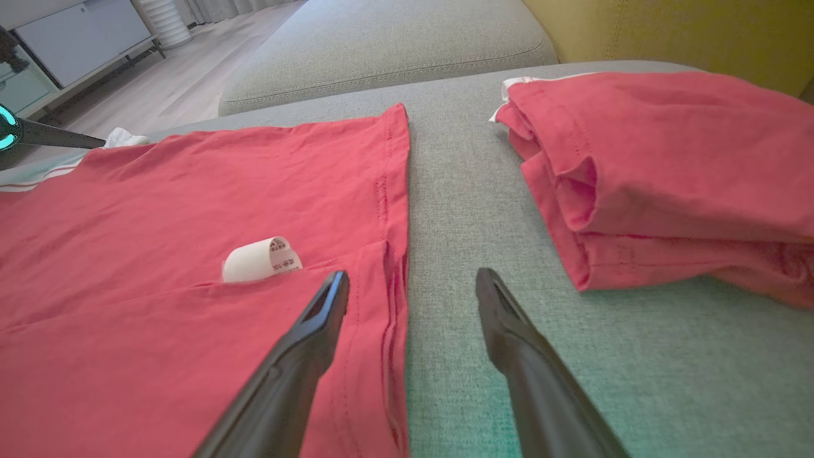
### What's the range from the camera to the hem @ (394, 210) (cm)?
16.3

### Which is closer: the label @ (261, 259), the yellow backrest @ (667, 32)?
label

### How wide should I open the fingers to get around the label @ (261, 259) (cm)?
1.7

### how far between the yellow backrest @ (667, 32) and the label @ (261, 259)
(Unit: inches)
19.2

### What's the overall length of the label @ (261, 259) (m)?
0.035

